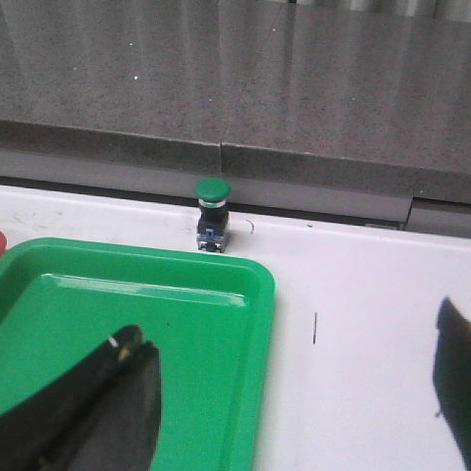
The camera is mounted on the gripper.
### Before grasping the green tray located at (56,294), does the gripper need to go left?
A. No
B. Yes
B

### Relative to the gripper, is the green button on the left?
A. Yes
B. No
A

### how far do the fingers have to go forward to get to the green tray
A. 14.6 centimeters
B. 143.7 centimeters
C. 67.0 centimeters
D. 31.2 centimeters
D

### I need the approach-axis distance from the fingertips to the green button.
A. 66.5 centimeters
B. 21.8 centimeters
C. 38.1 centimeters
C

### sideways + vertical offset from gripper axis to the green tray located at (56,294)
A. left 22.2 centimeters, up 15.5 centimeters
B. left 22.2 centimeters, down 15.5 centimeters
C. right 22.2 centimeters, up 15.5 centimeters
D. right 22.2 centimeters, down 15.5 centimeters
B

